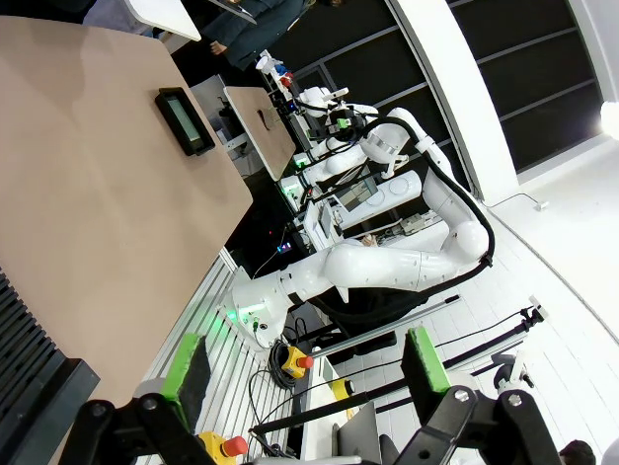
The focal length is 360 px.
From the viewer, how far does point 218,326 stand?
0.880 meters

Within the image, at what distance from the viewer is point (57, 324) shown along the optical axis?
1.041ft

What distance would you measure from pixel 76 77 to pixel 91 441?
63.9cm

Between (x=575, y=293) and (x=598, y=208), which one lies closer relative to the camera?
(x=575, y=293)

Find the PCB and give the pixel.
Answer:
[188,118]

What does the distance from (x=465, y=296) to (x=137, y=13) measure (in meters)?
3.522

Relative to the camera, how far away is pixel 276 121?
2611mm

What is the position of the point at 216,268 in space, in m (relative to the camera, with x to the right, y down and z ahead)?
(-0.267, 0.102, 1.002)

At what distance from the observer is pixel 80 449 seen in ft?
0.235

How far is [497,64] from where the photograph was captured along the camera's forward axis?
3.990 meters

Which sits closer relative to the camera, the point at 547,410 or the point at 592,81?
the point at 547,410

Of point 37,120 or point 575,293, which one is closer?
point 37,120

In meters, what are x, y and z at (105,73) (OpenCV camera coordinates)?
(-0.407, -0.319, 0.585)

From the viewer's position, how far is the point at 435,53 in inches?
154.68

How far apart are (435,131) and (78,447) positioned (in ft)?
16.671

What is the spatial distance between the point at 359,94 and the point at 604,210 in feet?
11.101

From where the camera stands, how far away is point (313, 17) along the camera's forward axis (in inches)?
156.12

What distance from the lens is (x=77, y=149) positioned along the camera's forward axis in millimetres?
453
